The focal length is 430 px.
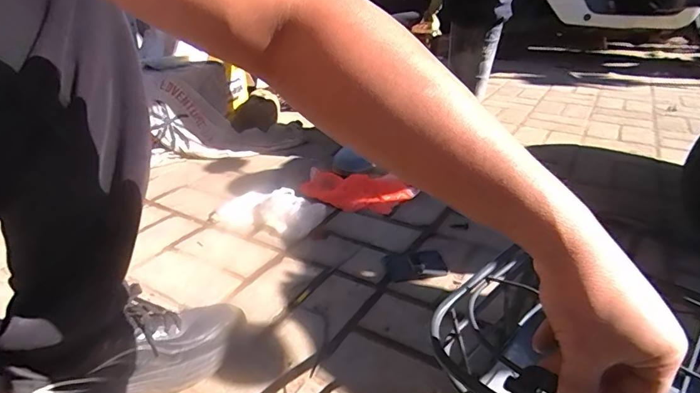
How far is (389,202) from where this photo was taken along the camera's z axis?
0.92 metres

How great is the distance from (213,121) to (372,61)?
1043 millimetres

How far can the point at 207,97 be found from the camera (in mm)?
1236

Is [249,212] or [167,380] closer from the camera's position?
[167,380]

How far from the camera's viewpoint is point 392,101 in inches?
10.06

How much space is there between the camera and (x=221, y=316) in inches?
22.20

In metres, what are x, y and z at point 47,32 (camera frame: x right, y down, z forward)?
(-0.235, -0.127, 0.335)

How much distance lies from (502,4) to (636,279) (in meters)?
0.96

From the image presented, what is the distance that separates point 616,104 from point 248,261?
157.0 centimetres

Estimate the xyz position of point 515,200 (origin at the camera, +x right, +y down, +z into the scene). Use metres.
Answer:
(0.097, 0.002, 0.248)

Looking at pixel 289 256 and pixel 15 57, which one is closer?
pixel 15 57

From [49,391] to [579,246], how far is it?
50.6 cm

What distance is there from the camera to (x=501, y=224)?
26.4cm

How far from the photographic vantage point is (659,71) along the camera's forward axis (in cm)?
213.5

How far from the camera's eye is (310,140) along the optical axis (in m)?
1.29

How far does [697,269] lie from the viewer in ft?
2.00

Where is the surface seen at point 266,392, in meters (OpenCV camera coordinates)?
(-0.100, 0.235, 0.518)

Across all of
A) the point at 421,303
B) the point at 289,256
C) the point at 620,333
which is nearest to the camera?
the point at 620,333

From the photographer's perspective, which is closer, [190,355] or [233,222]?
[190,355]

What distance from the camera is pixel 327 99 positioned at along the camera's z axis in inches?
10.79

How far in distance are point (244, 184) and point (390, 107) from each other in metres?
0.81

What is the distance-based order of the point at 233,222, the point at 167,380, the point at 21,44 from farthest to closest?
the point at 233,222 > the point at 167,380 > the point at 21,44
